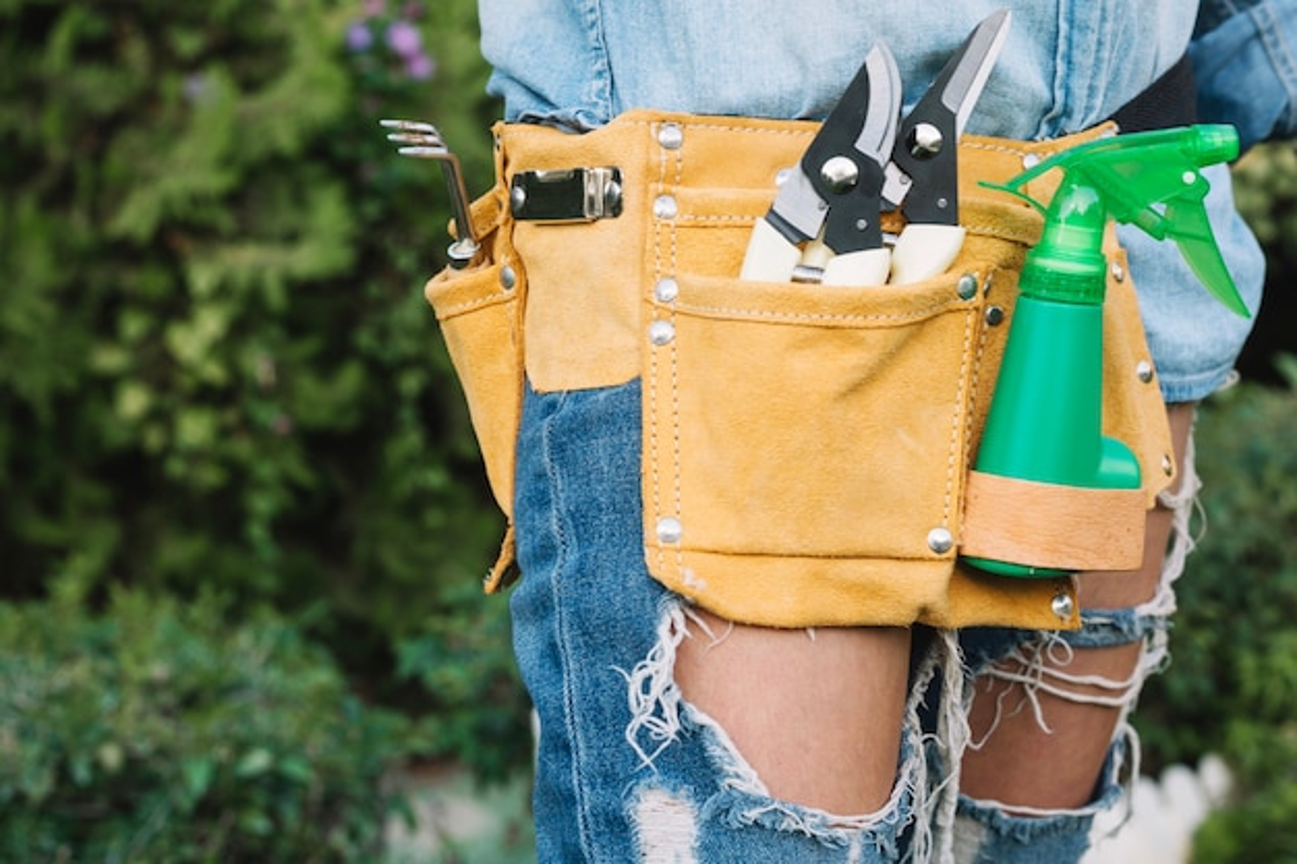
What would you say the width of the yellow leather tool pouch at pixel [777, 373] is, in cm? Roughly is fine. approximately 33 centimeters
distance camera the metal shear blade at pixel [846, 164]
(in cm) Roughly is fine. approximately 114 centimeters
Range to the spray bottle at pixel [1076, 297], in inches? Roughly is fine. approximately 45 inches
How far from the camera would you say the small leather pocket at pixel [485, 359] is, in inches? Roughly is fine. approximately 50 inches
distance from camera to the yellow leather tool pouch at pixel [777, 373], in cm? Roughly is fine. approximately 113 centimeters
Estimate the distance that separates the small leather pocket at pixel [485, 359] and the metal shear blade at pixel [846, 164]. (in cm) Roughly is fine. approximately 24 centimeters
